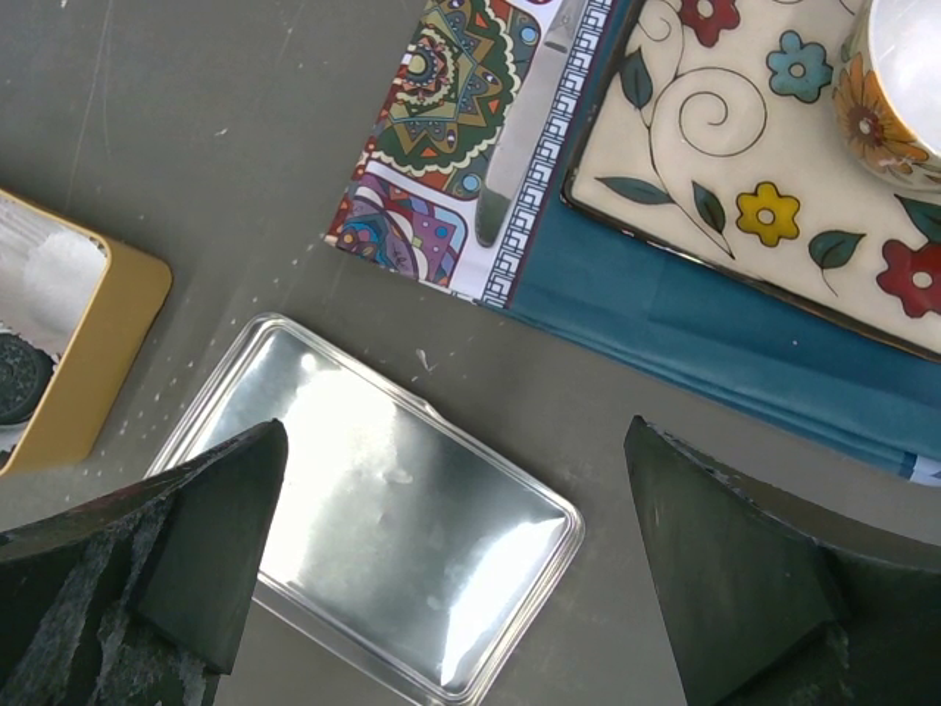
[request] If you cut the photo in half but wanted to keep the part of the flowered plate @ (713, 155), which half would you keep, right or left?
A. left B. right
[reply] B
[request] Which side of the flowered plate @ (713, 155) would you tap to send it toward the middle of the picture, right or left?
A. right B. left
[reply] A
